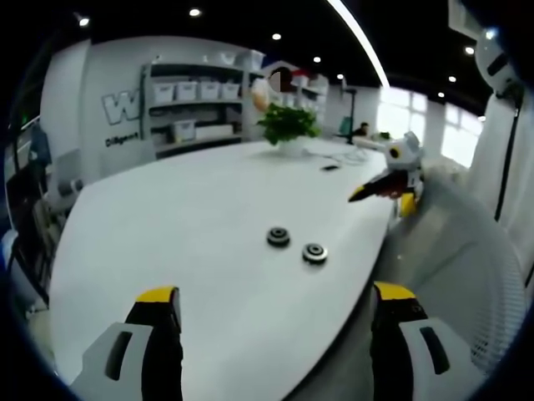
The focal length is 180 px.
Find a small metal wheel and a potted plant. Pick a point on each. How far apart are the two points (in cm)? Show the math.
Small metal wheel: pixel (277, 236), depth ≈ 31.5 cm
Potted plant: pixel (286, 124), depth ≈ 86.1 cm
Offset in the image plane ≈ 47.9 cm
Depth offset = 86.1 − 31.5 = 54.6 cm
Total distance = √(offset in the image plane² + depth offset²) = √(47.9² + 54.6²) = 72.6 cm
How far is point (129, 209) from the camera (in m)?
0.400
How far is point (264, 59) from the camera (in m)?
2.733
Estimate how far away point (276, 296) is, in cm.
22.3
